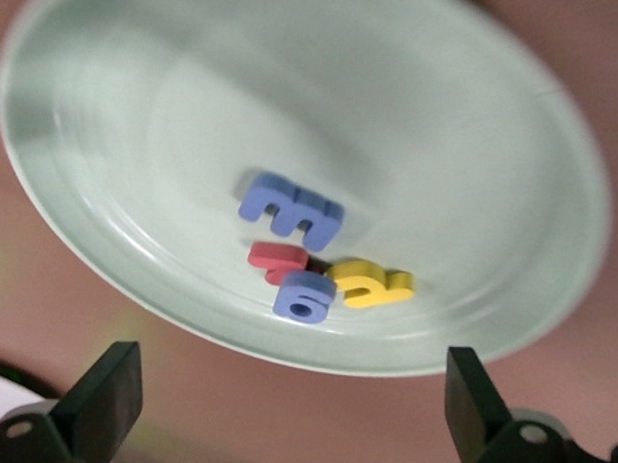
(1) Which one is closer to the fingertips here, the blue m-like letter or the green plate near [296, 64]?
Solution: blue m-like letter
